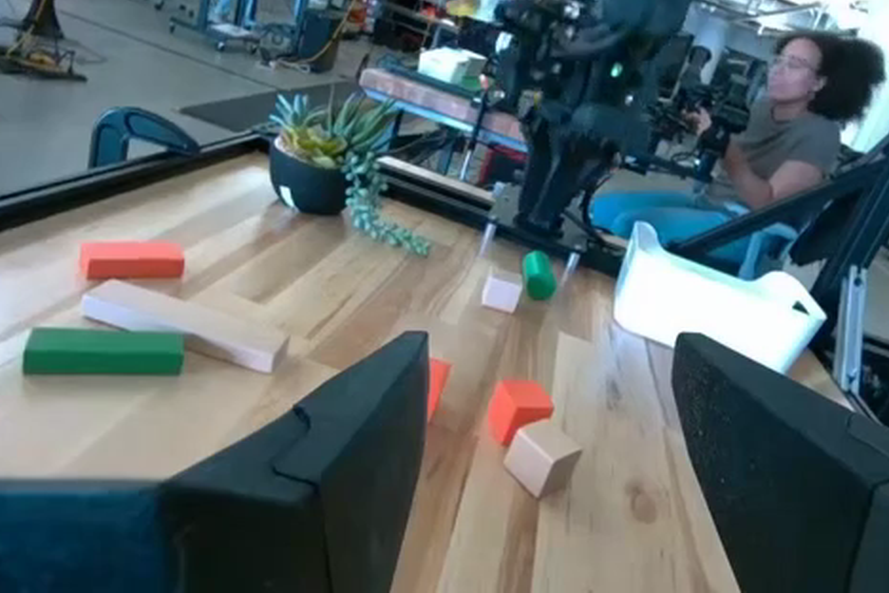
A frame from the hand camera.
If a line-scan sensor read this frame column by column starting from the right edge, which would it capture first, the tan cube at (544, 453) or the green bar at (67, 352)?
The tan cube

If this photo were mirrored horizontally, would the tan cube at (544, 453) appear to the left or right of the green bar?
Left

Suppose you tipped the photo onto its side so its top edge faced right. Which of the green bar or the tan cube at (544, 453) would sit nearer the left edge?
The tan cube

